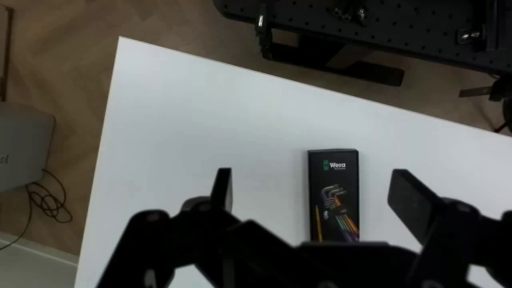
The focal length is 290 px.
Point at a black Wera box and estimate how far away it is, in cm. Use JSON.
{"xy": [334, 192], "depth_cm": 58.0}
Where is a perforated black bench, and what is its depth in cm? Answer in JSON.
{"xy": [407, 31], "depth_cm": 52.8}
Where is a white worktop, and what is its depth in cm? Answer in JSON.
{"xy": [180, 132], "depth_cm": 62.1}
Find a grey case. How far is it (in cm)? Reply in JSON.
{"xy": [22, 144], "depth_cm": 124.1}
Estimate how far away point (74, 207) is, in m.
1.47
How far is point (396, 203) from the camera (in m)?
0.15
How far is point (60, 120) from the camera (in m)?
1.42
